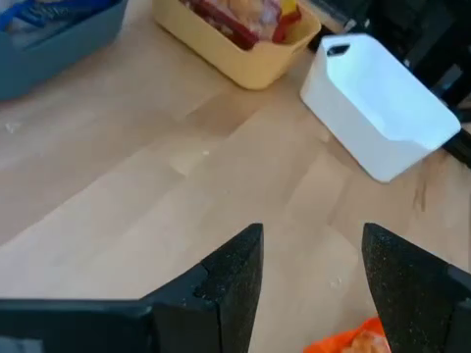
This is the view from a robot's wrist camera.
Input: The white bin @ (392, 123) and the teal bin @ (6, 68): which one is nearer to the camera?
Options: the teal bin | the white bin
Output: the teal bin
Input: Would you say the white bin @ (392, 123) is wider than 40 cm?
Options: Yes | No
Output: No
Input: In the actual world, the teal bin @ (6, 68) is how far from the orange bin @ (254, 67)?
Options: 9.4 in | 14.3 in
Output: 9.4 in
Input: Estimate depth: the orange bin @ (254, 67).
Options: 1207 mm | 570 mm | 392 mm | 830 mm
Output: 392 mm
